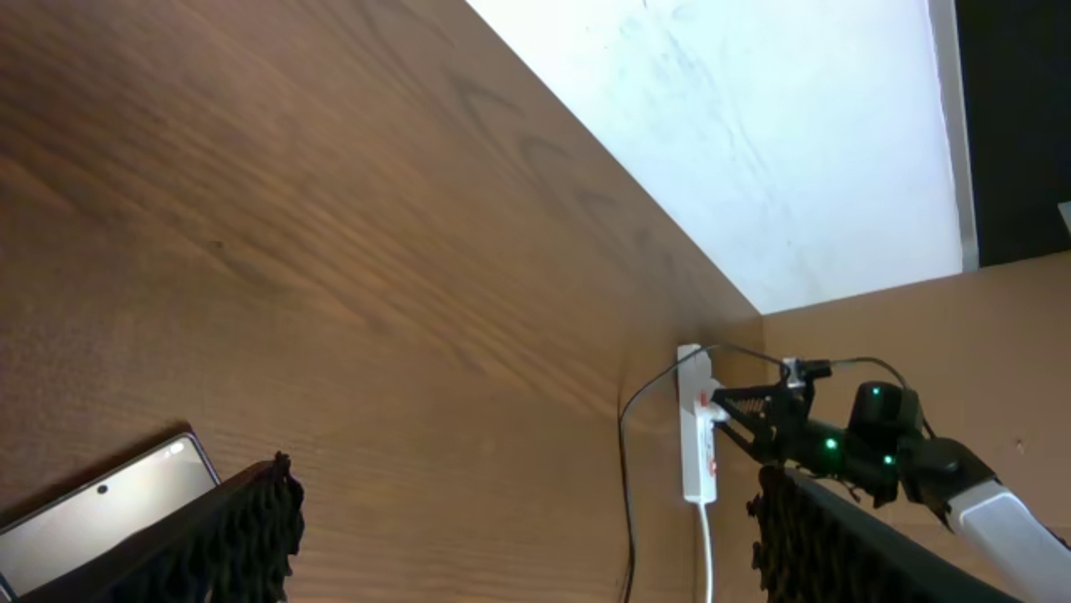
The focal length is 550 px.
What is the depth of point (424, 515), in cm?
36.9
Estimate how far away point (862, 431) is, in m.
0.617
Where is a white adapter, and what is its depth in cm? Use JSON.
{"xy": [700, 412], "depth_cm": 71.7}
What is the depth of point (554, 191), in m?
0.592
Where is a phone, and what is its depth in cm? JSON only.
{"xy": [57, 538], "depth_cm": 21.7}
